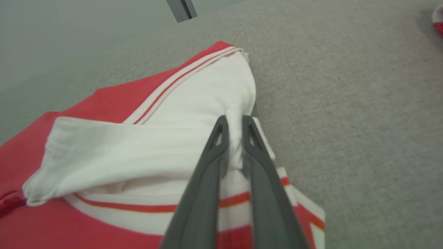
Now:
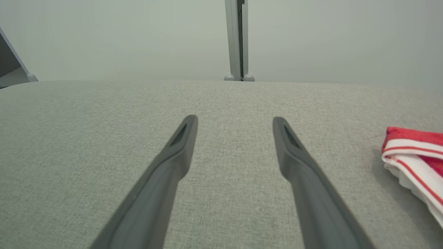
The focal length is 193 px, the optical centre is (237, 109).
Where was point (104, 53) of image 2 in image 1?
[29, 51]
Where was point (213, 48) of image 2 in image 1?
out of view
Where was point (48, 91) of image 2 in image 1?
out of view
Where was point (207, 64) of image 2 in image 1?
[147, 22]
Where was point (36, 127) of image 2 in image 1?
out of view
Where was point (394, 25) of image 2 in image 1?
out of view
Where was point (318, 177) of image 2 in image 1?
on the gripper
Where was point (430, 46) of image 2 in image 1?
out of view
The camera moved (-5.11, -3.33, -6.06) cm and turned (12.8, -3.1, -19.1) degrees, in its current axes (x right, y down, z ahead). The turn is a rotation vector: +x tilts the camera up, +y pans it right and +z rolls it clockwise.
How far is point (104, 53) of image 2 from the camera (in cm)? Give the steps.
Same point in image 1: (29, 51)
Lens distortion: too large to triangulate
Estimated depth ~ 72.2 cm
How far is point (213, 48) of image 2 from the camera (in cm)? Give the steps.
Same point in image 1: out of view, so can't triangulate
Estimated depth ~ 65.1 cm
